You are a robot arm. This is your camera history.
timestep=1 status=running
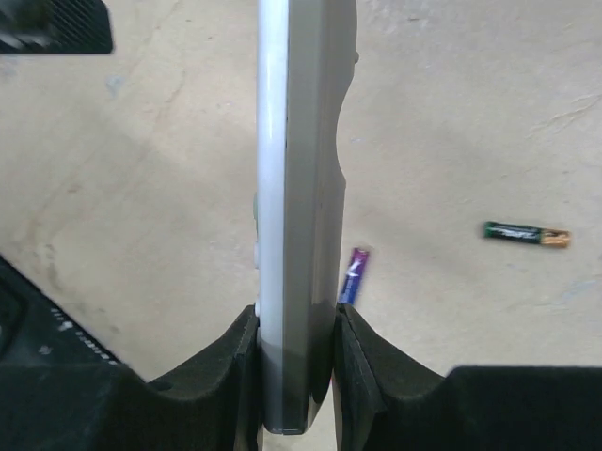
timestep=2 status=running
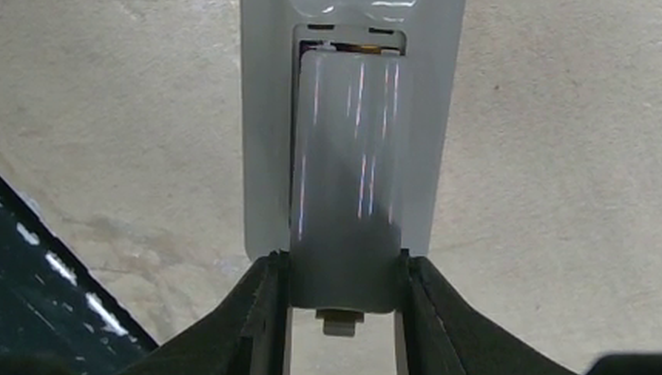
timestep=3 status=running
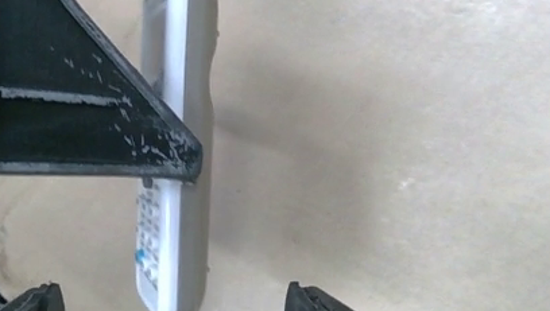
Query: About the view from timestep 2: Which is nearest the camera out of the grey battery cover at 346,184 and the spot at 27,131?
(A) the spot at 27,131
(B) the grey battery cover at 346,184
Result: B
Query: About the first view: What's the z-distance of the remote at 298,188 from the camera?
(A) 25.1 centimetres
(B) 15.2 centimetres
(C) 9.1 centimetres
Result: C
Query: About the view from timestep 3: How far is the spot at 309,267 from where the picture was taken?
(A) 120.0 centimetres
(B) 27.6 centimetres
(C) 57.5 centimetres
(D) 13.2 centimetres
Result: B
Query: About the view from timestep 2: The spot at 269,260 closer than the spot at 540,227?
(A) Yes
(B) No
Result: A
